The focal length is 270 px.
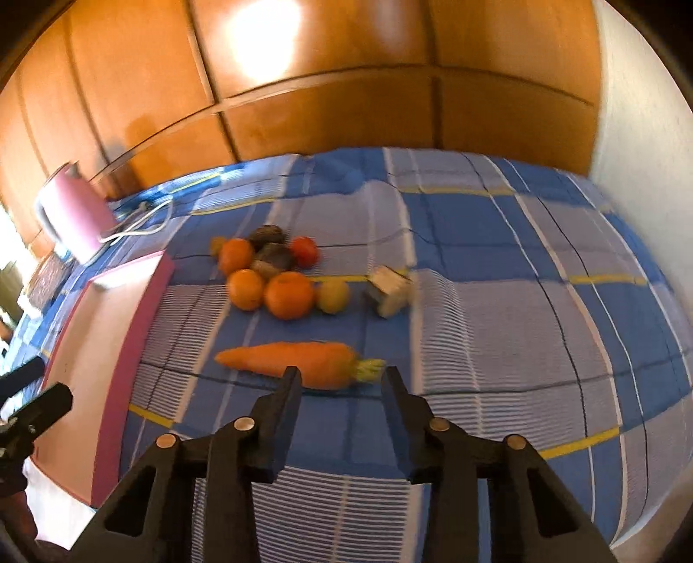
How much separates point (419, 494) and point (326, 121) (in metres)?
0.51

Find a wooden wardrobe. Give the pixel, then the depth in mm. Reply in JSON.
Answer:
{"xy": [346, 87], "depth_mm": 334}

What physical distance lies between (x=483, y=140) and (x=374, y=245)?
13.68 inches

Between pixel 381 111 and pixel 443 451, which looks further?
pixel 381 111

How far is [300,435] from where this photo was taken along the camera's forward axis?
14.9 cm

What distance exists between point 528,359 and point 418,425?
131 mm

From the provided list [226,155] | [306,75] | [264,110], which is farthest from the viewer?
[226,155]

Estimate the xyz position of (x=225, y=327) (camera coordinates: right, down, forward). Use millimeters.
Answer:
(-101, 22, 218)

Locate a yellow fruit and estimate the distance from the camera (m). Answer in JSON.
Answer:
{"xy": [332, 296], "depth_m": 0.199}

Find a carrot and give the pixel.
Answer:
[295,360]

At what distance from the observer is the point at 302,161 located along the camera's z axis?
390 mm

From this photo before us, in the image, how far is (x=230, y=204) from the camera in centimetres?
37.1

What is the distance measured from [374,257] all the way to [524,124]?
424 mm

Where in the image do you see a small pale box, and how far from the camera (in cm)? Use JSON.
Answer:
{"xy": [389, 294], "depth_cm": 17.9}

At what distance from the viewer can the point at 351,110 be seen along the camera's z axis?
1.203 feet

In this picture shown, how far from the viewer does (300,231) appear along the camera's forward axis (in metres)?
0.29

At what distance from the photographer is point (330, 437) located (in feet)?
0.48

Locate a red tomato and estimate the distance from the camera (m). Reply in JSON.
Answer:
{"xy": [305, 251], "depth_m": 0.237}

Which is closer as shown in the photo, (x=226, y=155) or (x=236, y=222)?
(x=236, y=222)

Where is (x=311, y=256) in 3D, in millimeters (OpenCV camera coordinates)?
(-26, -42, 240)

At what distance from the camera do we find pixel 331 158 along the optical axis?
1.265ft

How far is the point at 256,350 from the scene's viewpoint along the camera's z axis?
0.17 meters
